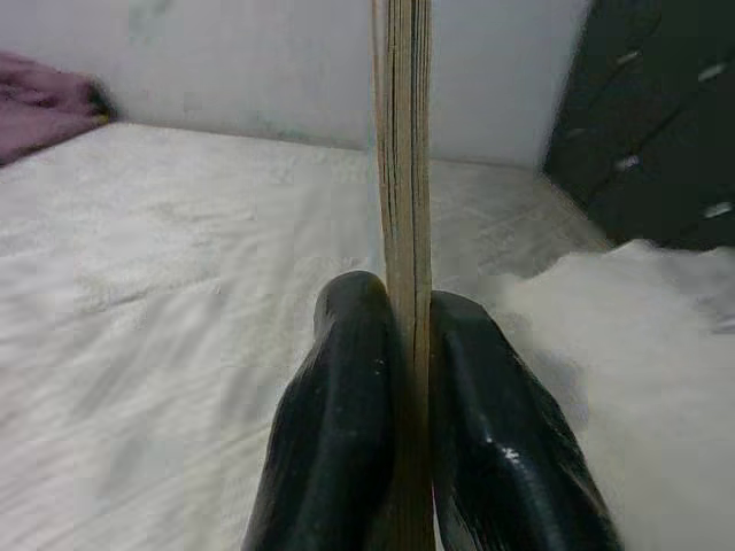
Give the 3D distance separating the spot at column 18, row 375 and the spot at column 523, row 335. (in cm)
59.5 centimetres
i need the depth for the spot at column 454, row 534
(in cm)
6.6 centimetres
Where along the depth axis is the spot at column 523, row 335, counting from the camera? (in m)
0.608 metres
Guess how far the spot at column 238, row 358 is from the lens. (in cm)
56.7 centimetres
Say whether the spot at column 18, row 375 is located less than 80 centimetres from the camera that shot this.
yes
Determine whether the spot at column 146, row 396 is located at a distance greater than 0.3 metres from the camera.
yes
